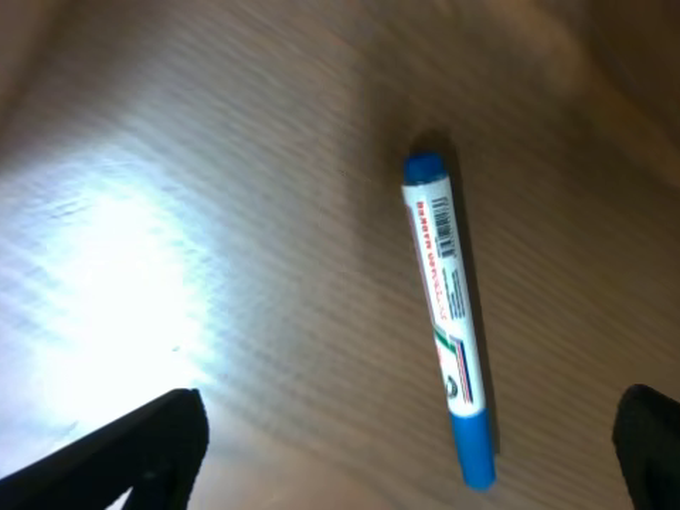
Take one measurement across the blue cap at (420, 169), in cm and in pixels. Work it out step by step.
Real span ≈ 1.4 cm
Edge pixels: (404, 169), (445, 169)
Apparent span = 445 - 404 = 41 px
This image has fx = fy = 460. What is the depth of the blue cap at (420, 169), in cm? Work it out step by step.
Distance from the camera = focal length * real span / apparent span = 460 * 1.4 / 41 = 15.7 cm
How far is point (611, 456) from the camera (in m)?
0.21
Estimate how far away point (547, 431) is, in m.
0.20
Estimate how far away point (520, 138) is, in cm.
16.4
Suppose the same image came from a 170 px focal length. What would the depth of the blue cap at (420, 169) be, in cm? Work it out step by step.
Distance from the camera = focal length * real span / apparent span = 170 * 1.4 / 41 = 5.8 cm
